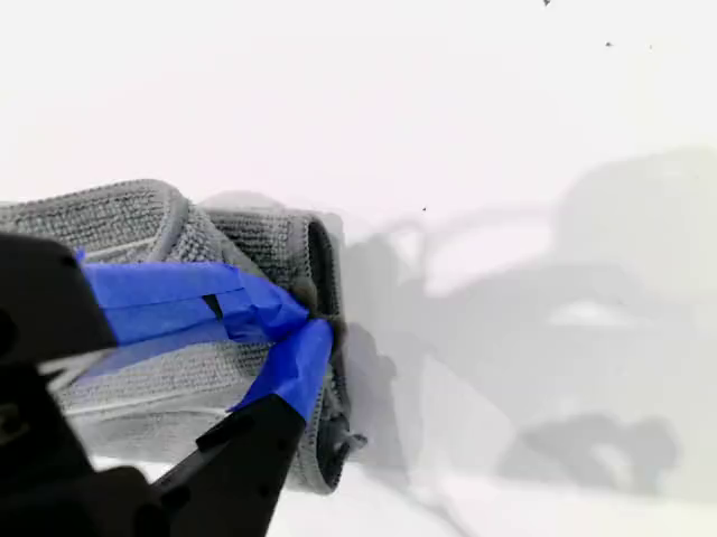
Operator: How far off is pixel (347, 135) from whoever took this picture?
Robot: About 15.6 centimetres.
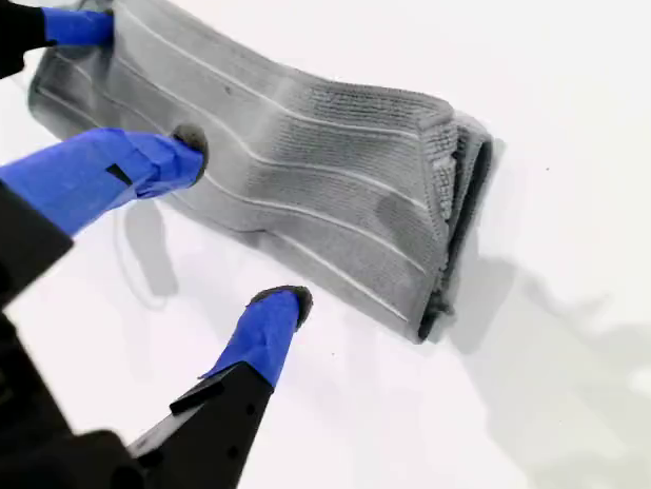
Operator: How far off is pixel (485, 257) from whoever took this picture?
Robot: About 20.3 centimetres.
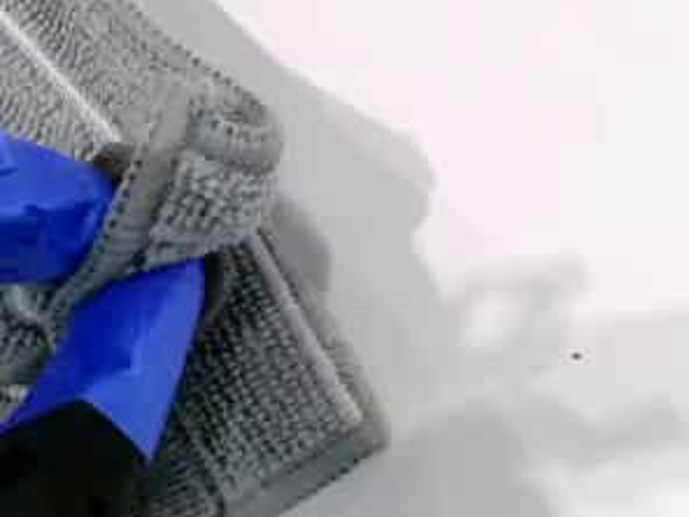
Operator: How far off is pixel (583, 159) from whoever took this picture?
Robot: About 14.4 centimetres.
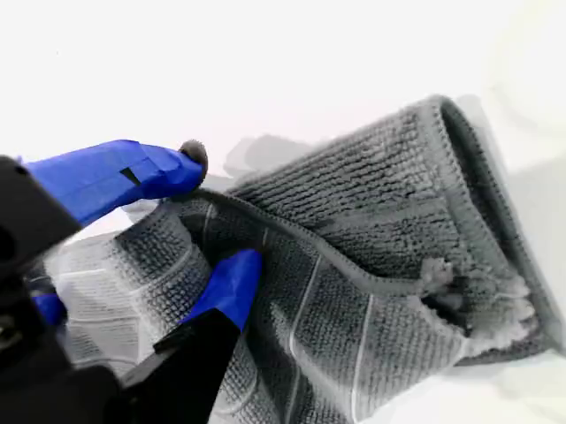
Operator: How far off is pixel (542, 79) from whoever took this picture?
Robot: About 10.1 centimetres.
